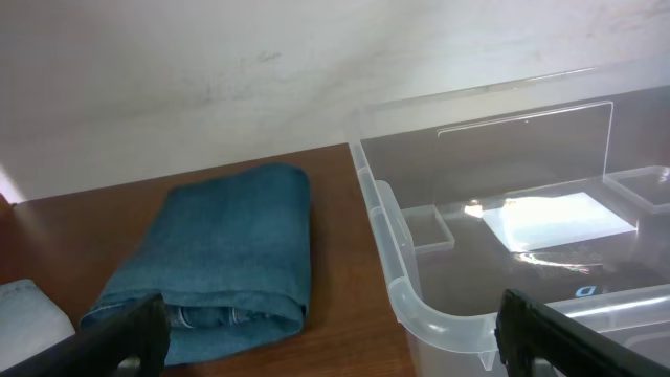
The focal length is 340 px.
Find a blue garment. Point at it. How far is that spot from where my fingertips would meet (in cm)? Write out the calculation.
Where the fingertips would meet: pixel (332, 309), depth ~ 9.5 cm
Blue garment: pixel (222, 257), depth ~ 31.7 cm
Forward = object depth - fingertip depth = 31.7 - 9.5 = 22.2 cm
Right of the fingertips ~ -10.5 cm
Down from the fingertips ~ 2.9 cm
Total distance = sqrt(forward**2 + right**2 + down**2) = sqrt(22.2**2 + (-10.5)**2 + 2.9**2) = 24.7 cm
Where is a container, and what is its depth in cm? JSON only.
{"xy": [513, 171], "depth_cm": 39.2}
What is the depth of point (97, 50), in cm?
52.8
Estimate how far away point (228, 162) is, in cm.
63.3
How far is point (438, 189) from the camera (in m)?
0.398
